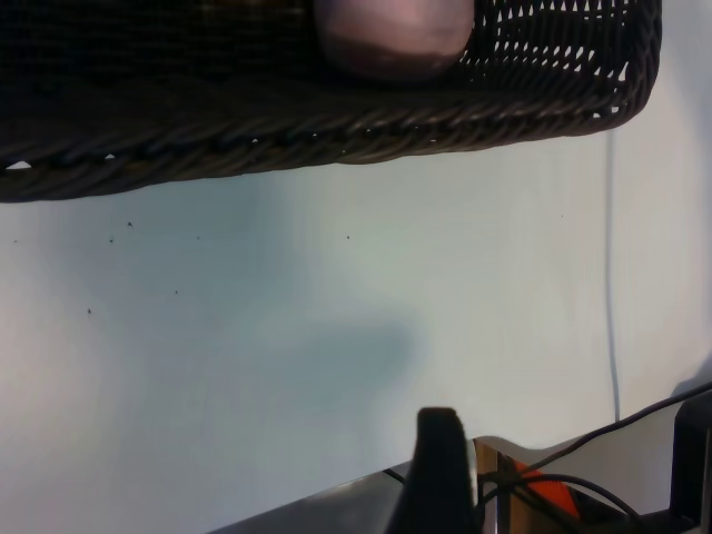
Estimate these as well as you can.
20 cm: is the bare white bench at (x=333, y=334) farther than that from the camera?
yes

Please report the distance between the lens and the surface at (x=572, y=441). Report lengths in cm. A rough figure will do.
45 cm from the camera.

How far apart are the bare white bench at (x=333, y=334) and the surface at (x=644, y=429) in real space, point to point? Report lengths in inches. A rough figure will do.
~13 in

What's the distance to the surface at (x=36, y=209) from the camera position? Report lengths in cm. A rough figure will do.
The depth is 25 cm.

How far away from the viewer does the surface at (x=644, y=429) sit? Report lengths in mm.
It's 497 mm away.

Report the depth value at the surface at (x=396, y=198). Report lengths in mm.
Maybe 333 mm.

